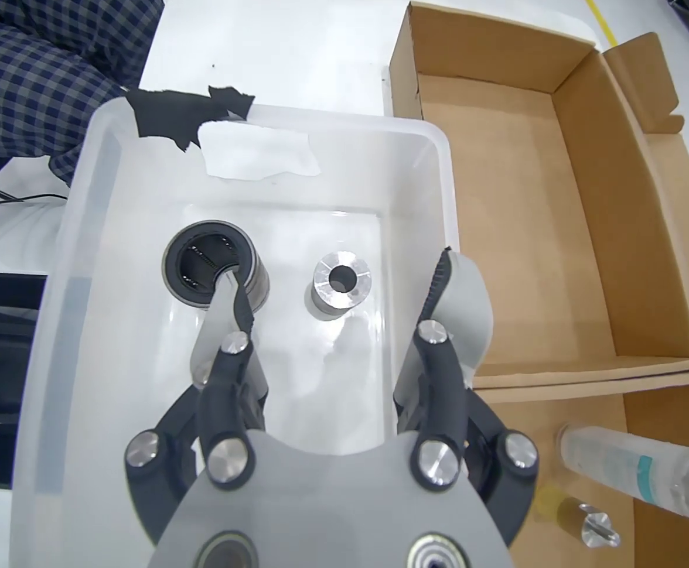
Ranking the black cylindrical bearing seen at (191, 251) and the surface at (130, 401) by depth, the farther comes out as the surface at (130, 401).
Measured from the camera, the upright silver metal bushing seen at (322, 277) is 181 millimetres away.
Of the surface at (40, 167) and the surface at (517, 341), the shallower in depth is the surface at (517, 341).
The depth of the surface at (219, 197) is 226 millimetres.
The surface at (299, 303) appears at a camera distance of 228 millimetres.
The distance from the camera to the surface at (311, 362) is 221 millimetres.
